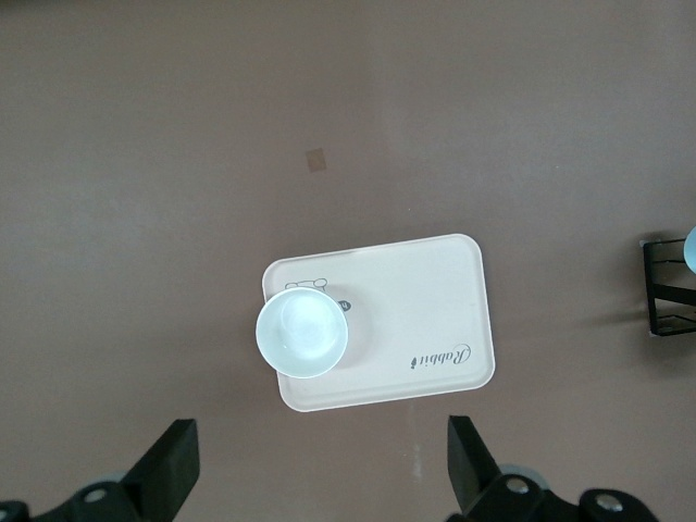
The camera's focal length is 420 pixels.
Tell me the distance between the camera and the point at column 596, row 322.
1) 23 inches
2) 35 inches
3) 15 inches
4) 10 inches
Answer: 1
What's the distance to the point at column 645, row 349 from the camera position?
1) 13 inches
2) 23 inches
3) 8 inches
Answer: 2
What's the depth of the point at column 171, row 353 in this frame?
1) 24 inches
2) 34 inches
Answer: 1
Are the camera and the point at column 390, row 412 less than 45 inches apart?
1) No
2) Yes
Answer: 2
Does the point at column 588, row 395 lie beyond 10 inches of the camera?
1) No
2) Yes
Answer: 2
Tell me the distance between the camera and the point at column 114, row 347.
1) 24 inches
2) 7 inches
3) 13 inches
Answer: 1
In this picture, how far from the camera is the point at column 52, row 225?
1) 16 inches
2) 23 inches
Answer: 2
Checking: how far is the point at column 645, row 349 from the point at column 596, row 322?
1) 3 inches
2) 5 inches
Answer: 1
